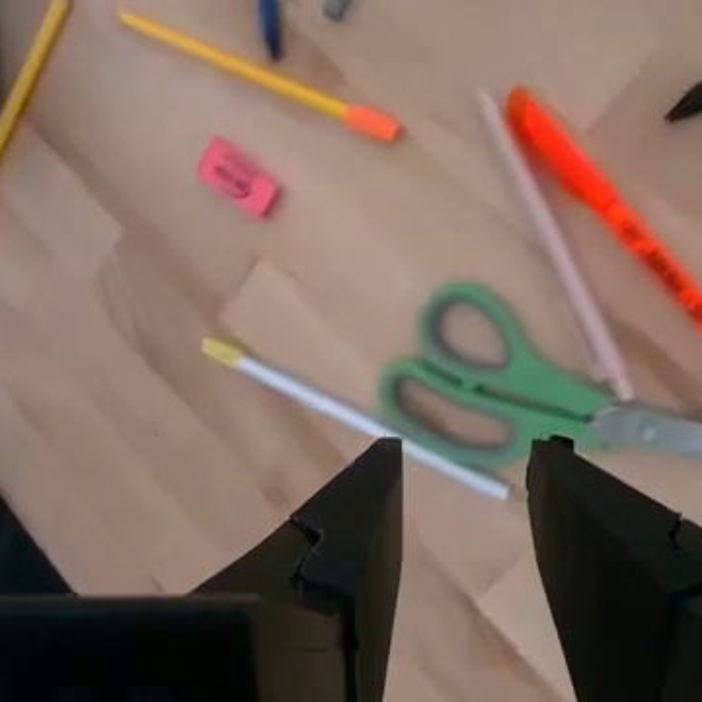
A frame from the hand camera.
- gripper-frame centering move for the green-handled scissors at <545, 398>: right by 0.045 m, down by 0.055 m
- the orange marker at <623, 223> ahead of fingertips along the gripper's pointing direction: 0.158 m
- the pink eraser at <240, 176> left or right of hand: left
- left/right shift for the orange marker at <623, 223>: right by 0.073 m
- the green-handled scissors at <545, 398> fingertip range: 0.164 m
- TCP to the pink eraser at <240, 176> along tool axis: 0.228 m
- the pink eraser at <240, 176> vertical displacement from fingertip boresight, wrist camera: up by 0.029 m
